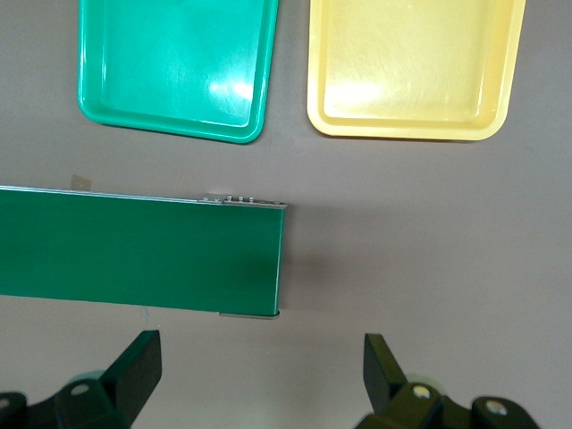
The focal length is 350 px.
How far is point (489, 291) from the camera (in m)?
0.53
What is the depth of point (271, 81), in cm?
47.6
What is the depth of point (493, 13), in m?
0.45
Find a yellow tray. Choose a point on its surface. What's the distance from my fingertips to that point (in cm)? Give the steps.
Where the fingertips would meet: at (265, 341), depth ≈ 16.4 cm
Yellow tray: at (402, 69), depth ≈ 46.8 cm
Forward = object depth - fingertip depth = 46.8 - 16.4 = 30.4 cm
Right of the fingertips ≈ 16.7 cm
Down from the fingertips ≈ -26.0 cm
Distance = √(forward² + right² + down²) = √(30.4² + 16.7² + (-26.0)²) = 43.3 cm
